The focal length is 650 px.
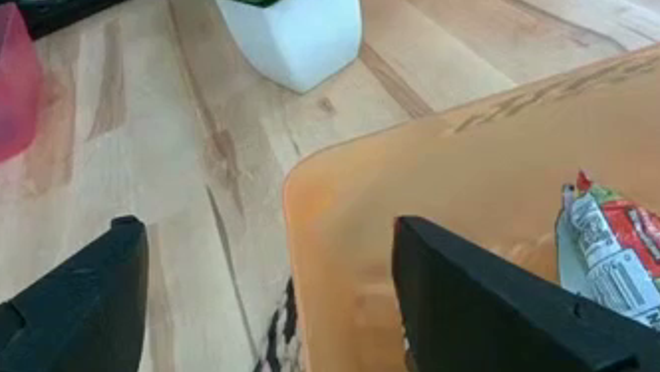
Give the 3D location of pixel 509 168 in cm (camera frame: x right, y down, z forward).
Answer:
(6.4, -0.7, 24.7)

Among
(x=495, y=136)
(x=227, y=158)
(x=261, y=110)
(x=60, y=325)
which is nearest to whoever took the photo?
(x=60, y=325)

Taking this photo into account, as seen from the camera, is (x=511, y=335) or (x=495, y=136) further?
(x=495, y=136)

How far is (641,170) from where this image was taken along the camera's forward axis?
0.820 ft

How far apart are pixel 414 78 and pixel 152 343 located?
0.21 metres

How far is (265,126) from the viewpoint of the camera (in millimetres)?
398

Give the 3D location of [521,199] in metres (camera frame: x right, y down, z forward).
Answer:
(0.069, 0.004, 0.254)

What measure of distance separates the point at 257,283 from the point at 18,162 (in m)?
0.26

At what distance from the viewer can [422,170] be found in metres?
0.24

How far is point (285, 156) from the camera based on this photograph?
0.37m

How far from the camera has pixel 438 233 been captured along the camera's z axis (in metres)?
0.10

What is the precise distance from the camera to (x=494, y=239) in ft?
0.86

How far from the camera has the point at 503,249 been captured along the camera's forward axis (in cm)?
26.5

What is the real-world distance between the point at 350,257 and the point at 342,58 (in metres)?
0.19

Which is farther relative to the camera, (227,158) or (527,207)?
(227,158)

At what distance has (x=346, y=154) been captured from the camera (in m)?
0.23

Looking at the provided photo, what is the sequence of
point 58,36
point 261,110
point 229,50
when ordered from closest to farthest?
point 261,110
point 229,50
point 58,36

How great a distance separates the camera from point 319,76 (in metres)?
0.41

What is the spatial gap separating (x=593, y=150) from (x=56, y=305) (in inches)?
8.47

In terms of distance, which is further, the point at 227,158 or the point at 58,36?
the point at 58,36

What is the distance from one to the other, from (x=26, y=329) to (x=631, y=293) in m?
0.19

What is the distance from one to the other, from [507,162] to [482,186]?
12 millimetres

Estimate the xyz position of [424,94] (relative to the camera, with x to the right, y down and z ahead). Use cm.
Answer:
(5.2, -5.2, 37.8)
